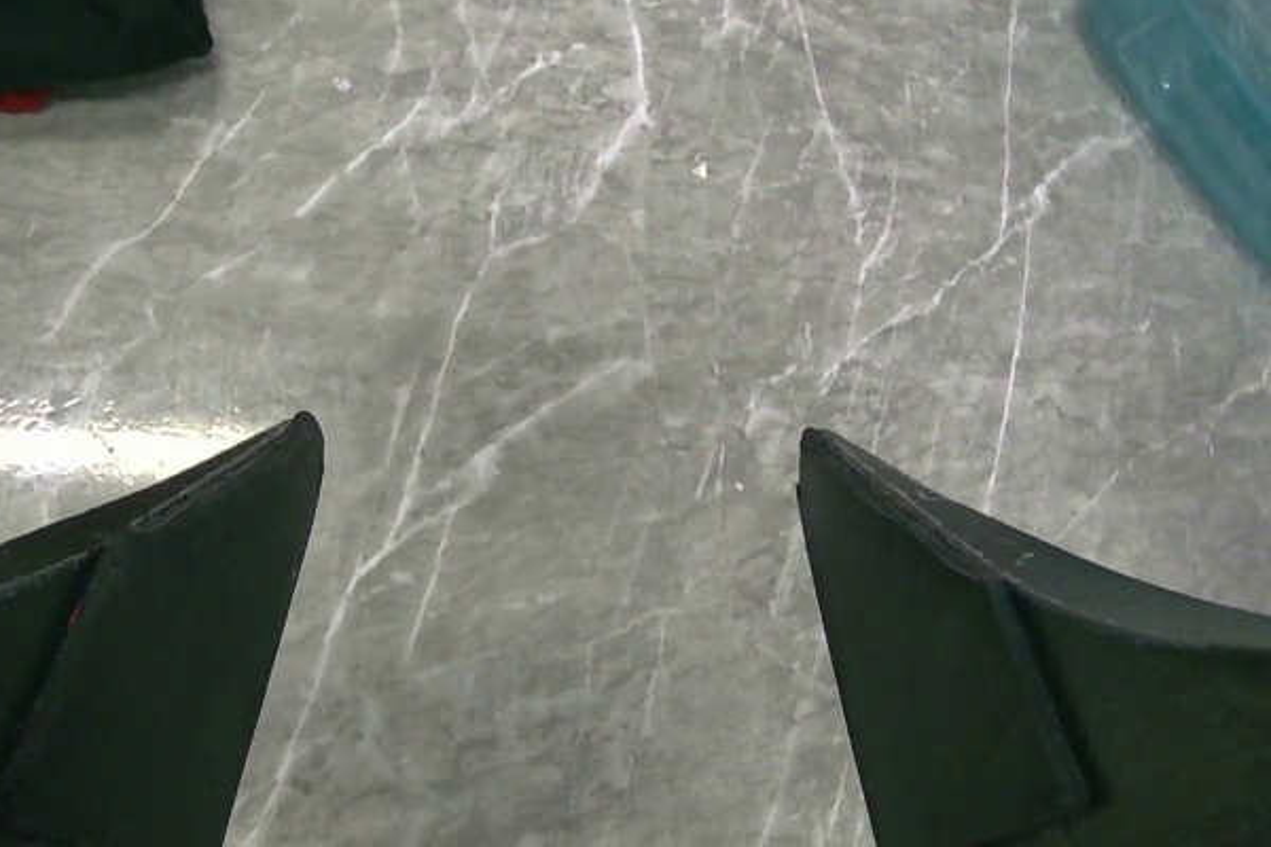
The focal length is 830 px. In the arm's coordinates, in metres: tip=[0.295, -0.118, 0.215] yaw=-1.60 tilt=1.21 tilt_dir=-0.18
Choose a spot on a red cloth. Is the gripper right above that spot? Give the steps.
Red cloth: at (15, 100)
Spot straight below the gripper: (394, 529)
Gap right in the picture ≈ -0.160 m
Gap up in the picture ≈ 0.155 m
Picture right, in the arm's axes = (cos(yaw), sin(yaw)) = (cos(-1.60), sin(-1.60)) = (-0.029, -1.000)
Picture up, in the arm's axes = (-sin(yaw), cos(yaw)) = (1.000, -0.029)
Move = gap right × picture right + gap up × picture up = -0.160 × (-0.029, -1.000) + 0.155 × (1.000, -0.029) = (0.160, 0.156) m
New position = tip + move = (0.295, -0.118) + (0.160, 0.156) = (0.455, 0.038) m
Distance to move = √(0.160² + 0.156²) = 0.223 m
Lined up (within 0.02 m)? 0.223 ≥ 0.02, so no
